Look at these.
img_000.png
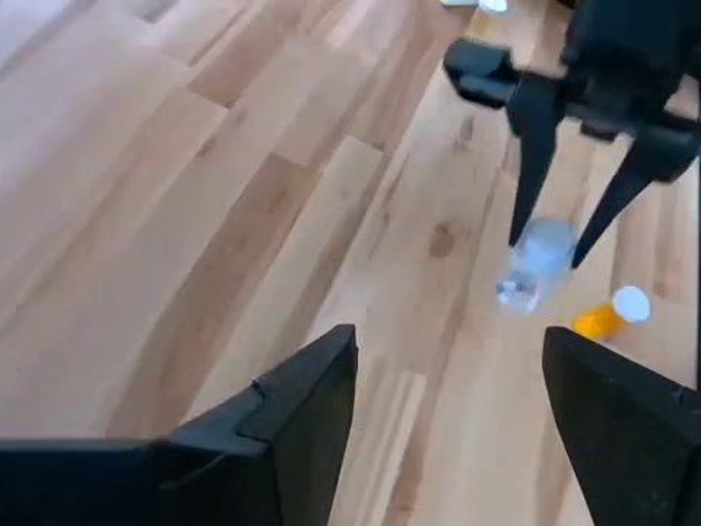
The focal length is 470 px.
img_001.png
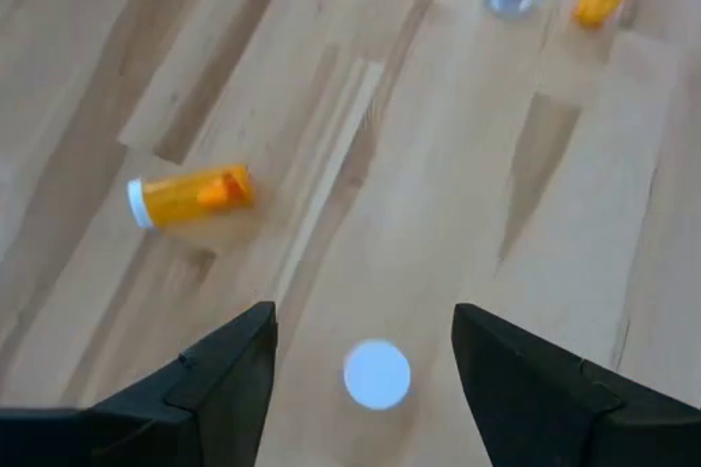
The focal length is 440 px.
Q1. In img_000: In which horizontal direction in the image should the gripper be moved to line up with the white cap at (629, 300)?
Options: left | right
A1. right

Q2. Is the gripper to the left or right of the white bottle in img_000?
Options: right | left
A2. left

